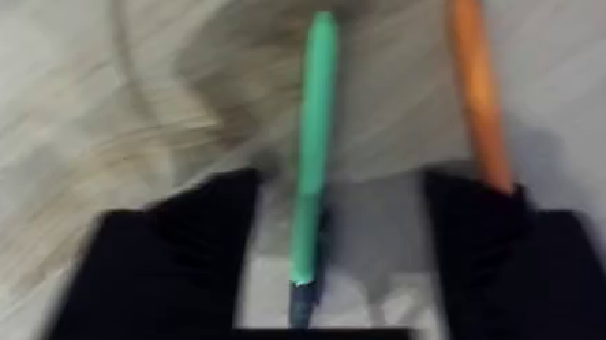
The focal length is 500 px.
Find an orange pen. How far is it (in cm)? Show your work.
Location: (475, 81)
Edges: (460, 96), (496, 89)
Size in pixels = sqrt((496 - 460)^2 + (96 - 89)^2) = 37 px
Actual size ≈ 1.3 cm
Distance = focal length * actual size / size in pixels = 500 * 1.3 / 37 = 17.6 cm
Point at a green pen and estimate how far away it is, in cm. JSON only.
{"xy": [311, 133], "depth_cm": 18.9}
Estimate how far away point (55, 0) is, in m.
0.182
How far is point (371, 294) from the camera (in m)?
0.225
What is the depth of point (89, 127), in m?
0.200
